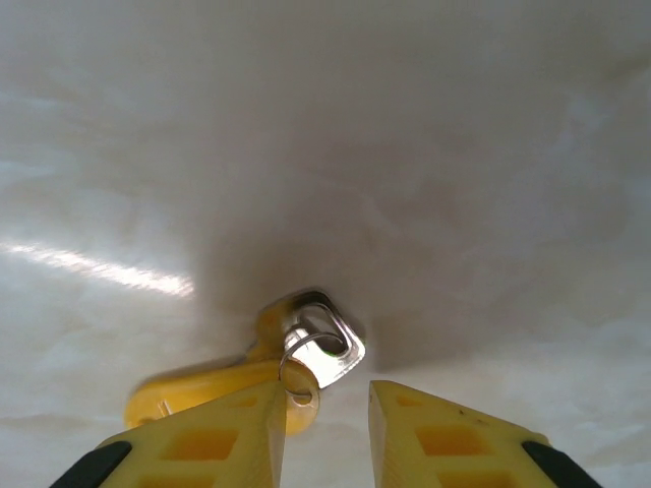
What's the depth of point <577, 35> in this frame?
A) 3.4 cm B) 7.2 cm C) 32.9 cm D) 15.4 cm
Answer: B
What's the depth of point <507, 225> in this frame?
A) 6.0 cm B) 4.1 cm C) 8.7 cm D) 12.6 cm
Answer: C
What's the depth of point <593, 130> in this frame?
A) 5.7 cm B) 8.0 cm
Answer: B
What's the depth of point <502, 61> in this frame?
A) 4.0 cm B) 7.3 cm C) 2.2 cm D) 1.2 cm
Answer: B
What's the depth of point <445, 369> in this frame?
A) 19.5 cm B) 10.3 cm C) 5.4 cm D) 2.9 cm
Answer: B
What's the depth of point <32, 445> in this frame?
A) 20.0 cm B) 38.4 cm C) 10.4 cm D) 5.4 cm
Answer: C
